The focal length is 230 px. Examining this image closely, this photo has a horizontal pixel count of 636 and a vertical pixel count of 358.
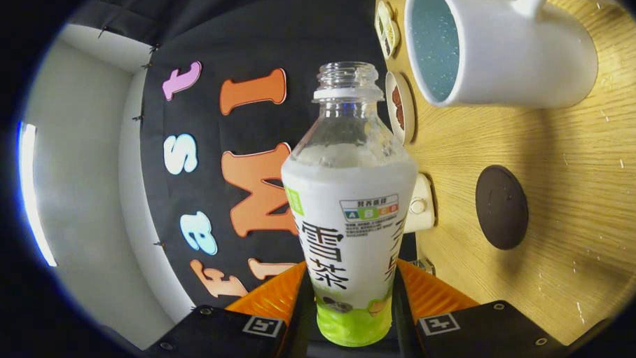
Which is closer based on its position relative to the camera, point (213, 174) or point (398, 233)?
point (398, 233)

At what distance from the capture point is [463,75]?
62mm

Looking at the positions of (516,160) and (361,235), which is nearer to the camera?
(361,235)

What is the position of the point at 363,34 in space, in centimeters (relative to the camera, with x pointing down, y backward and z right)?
(-61.3, -68.1, 14.9)

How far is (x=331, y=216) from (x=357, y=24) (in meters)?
0.928

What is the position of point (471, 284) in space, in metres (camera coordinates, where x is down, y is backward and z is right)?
(0.176, -0.233, 0.203)

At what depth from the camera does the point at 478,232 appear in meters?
0.223

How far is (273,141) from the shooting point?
785mm

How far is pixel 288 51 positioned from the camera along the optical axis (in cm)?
75.9

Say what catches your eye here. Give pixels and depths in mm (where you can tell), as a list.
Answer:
- dark round coaster [501,207]: 165 mm
- wooden table [598,183]
- uncapped plastic bottle [347,197]: 77 mm
- white cup [501,53]: 48 mm

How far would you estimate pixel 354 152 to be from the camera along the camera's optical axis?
80 millimetres

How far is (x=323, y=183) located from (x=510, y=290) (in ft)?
0.742

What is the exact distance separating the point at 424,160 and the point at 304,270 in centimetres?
37.9

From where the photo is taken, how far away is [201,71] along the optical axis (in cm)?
88.4

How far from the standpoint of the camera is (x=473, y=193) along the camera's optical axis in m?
0.234

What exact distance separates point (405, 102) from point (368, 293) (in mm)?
425

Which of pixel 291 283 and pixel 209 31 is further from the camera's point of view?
pixel 209 31

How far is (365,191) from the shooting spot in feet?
0.247
